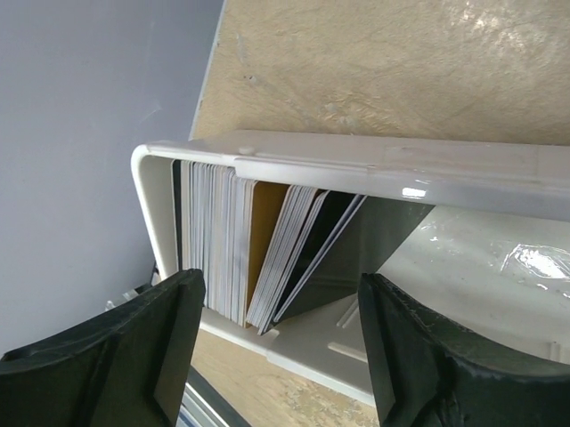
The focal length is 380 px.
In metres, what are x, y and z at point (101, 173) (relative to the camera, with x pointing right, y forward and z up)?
(-0.130, 0.275, 0.029)

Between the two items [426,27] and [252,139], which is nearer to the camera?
[426,27]

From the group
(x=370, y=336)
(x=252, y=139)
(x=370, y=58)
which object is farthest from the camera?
(x=252, y=139)

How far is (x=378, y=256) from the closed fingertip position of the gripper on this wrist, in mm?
54

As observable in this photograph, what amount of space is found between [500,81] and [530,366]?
11.2cm

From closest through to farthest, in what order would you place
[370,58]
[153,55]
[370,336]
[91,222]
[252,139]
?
[370,336], [370,58], [252,139], [153,55], [91,222]

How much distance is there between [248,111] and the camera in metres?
0.208

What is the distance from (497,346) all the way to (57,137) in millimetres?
247

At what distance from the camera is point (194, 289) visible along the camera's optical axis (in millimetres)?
139

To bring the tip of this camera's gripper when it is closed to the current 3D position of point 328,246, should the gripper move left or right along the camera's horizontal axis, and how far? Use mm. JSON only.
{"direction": "right", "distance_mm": 18}

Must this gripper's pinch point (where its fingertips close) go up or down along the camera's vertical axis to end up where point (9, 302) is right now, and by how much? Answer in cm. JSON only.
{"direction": "down", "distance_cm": 4.1}

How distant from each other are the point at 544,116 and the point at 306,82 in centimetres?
10.0

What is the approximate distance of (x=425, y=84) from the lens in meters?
0.151

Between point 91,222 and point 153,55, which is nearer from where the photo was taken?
point 153,55

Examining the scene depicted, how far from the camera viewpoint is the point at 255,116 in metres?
0.208

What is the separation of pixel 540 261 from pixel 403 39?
104 millimetres

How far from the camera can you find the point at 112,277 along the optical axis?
0.381 m

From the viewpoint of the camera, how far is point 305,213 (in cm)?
13.7

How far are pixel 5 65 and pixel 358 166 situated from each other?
0.582 ft

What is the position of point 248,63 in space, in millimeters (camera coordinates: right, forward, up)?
(-18, 197, 77)

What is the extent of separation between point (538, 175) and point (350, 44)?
97 millimetres

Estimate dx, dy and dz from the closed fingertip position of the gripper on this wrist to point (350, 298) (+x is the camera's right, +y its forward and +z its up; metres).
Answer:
(0.036, 0.048, -0.018)

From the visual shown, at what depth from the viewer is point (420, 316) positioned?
95 mm

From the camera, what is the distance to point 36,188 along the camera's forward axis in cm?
24.4

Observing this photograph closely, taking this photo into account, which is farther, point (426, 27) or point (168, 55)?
point (168, 55)

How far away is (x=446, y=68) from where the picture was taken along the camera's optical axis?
0.472 feet

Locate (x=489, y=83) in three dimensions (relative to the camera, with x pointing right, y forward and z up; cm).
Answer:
(7.5, 13.7, 4.8)
